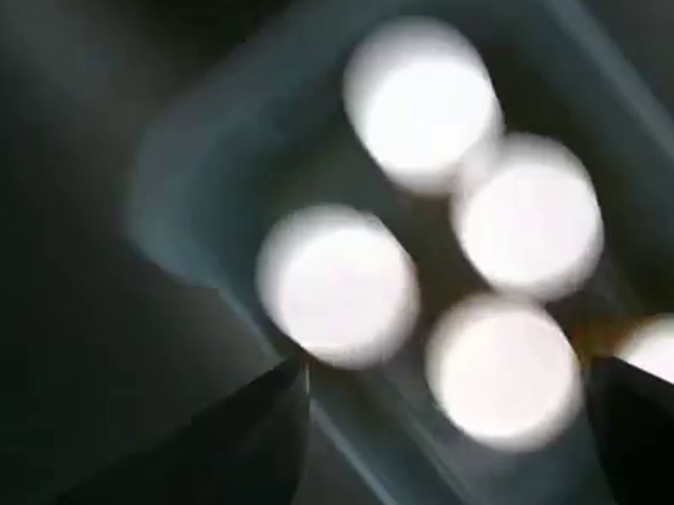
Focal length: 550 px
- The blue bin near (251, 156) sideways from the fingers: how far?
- Left: 71 mm
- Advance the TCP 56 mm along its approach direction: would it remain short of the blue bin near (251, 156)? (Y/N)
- Y
